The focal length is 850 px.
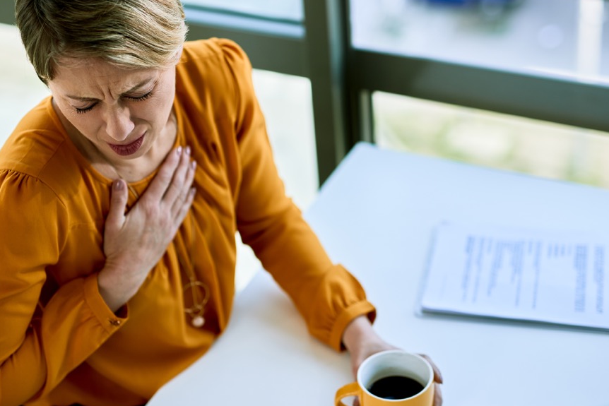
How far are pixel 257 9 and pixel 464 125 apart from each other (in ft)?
1.87

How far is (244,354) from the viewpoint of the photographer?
1.30m

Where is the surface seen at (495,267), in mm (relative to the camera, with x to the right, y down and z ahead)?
(307, 104, 1387)

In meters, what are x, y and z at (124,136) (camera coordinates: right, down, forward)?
(-0.24, -0.09, 1.12)

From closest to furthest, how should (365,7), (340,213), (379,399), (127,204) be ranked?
1. (379,399)
2. (127,204)
3. (340,213)
4. (365,7)

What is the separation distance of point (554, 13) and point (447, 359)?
123 cm

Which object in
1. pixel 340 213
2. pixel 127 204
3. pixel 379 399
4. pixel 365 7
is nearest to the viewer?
pixel 379 399

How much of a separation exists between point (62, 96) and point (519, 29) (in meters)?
1.30

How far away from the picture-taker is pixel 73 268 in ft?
4.07

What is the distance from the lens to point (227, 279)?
4.55ft

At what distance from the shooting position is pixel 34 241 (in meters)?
1.14

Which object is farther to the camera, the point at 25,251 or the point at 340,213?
the point at 340,213

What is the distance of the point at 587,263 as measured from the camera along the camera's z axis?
4.54ft

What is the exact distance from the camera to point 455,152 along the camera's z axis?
212cm

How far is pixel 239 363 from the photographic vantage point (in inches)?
50.6

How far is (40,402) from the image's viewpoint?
1.33m

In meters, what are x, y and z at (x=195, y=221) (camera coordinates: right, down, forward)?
(-0.18, 0.03, 1.35)

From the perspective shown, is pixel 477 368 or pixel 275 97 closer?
pixel 477 368

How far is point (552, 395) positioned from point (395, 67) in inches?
36.1

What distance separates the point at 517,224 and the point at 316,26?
0.63 metres

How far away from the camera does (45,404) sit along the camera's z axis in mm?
1336

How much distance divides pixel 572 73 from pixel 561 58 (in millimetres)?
137

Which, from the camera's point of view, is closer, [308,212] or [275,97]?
[308,212]
